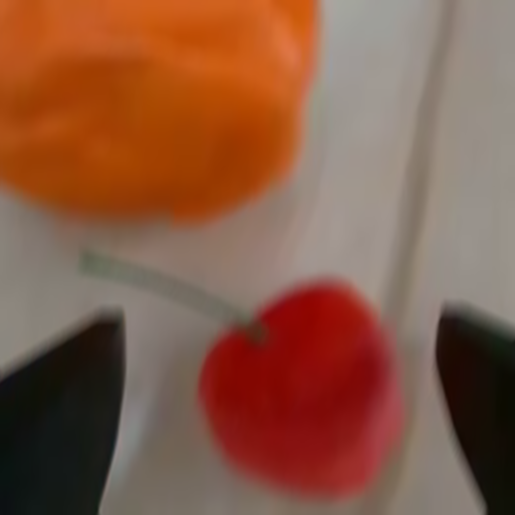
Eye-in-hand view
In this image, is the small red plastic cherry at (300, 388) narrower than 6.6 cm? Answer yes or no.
Yes

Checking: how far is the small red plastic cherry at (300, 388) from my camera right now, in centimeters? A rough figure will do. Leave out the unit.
11

